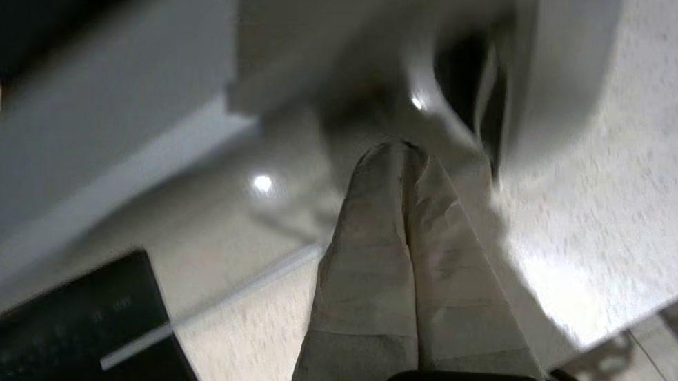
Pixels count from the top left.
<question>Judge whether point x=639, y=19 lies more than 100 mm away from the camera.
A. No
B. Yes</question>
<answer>B</answer>
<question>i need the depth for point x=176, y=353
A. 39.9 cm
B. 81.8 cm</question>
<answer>A</answer>
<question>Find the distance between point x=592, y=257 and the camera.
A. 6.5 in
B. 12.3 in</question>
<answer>B</answer>
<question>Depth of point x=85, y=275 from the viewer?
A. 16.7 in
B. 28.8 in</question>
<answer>A</answer>
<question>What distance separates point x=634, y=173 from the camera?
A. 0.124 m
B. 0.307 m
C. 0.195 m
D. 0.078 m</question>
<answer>B</answer>
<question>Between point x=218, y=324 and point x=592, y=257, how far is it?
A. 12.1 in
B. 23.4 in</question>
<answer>A</answer>
